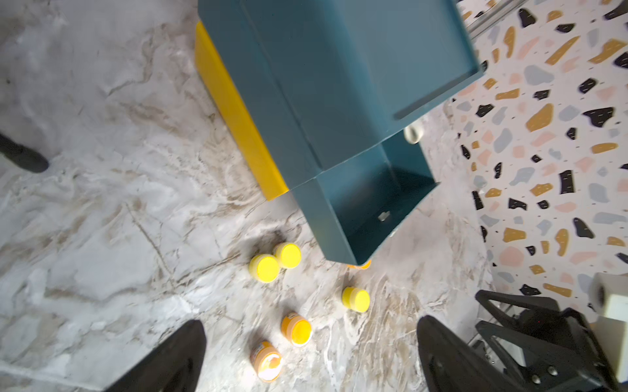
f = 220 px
- Should you shift left or right to be lined up with the yellow slab located at (237, 115)?
- Left
- If the end effector travels 40 cm straight along where it's pointed, does it stop short of the yellow slab located at (237, 115)? True or false?
- False
- Where is the yellow slab located at (237, 115) vertically relative to where my hand is pointing, in the wrist camera image? No need to be exact.
- Up by 6 cm
